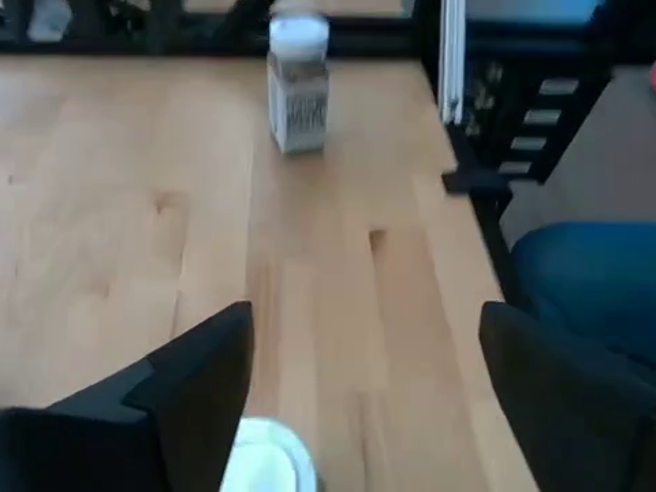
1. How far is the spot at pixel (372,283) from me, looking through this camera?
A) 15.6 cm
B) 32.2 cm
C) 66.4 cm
B)
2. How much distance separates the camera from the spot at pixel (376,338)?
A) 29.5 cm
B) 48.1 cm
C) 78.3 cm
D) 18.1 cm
A)
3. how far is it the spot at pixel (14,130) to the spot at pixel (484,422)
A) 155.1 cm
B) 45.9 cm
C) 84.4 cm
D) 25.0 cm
B)
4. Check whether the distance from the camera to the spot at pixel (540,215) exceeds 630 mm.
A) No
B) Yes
B)
